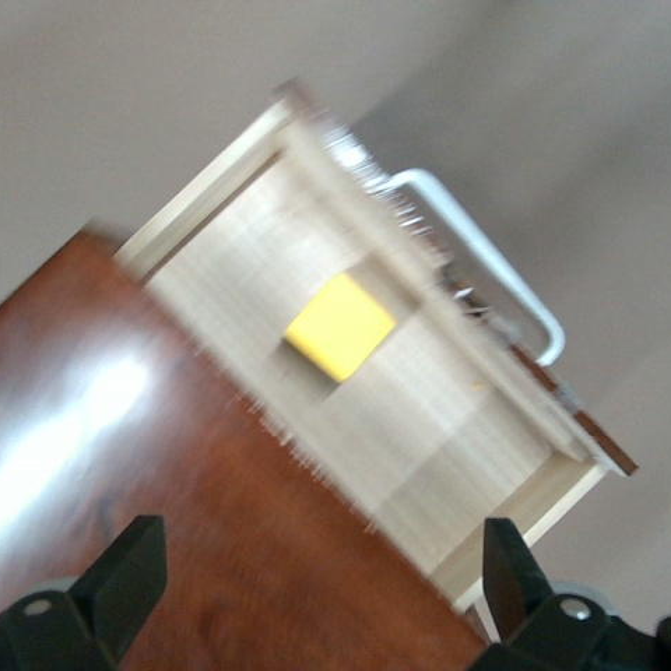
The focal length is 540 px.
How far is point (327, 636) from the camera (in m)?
0.316
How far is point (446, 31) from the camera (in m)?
0.487
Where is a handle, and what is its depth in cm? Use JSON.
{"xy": [427, 185], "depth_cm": 37.4}
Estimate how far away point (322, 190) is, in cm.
38.9
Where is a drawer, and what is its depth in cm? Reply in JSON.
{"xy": [448, 432], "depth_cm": 42.3}
